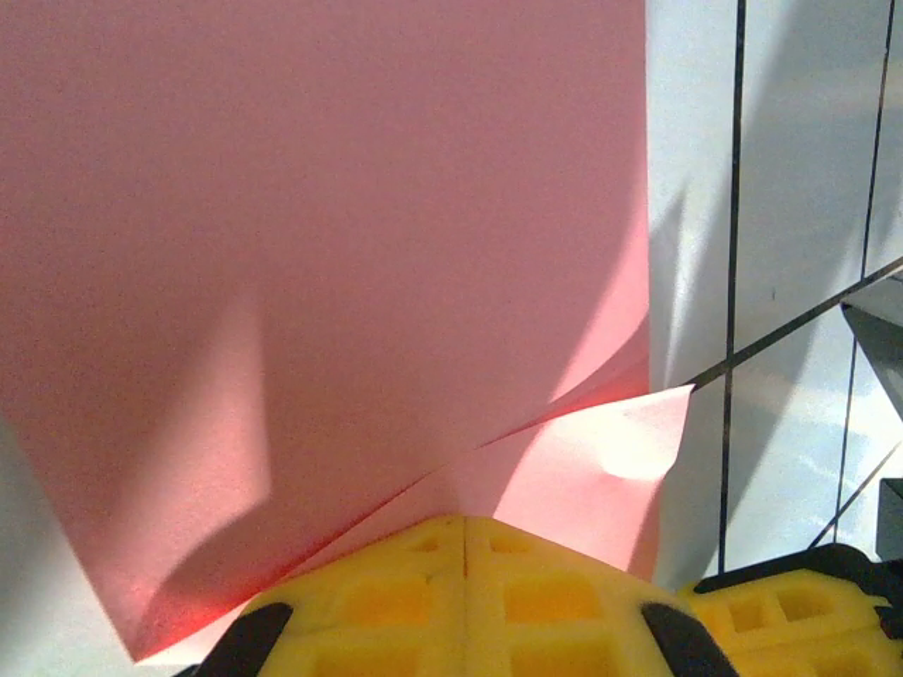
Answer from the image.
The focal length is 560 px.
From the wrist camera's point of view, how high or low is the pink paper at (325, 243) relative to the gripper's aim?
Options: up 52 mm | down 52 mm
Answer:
up 52 mm
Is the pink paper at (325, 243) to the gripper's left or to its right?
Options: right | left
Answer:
left
